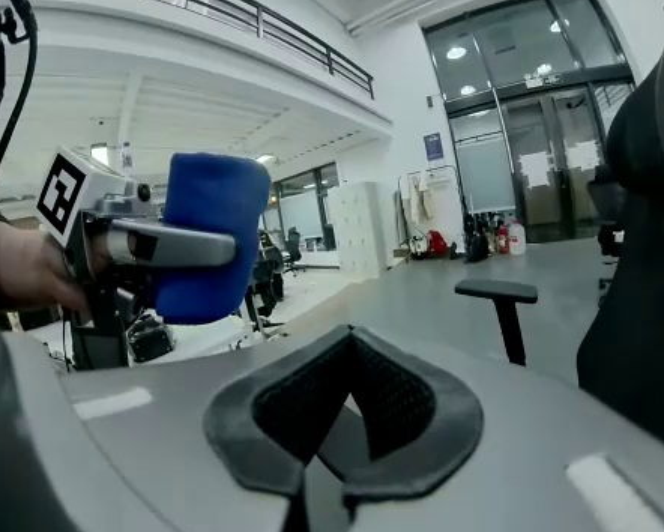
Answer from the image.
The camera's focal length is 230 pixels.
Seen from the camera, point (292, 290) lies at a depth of 429.6 centimetres.
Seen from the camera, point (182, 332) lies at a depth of 178.3 centimetres.
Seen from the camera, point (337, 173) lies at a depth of 458.4 centimetres.
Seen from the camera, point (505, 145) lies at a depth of 264.5 centimetres.
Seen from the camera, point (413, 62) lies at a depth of 281.0 centimetres.
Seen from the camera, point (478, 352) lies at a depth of 135.6 centimetres.
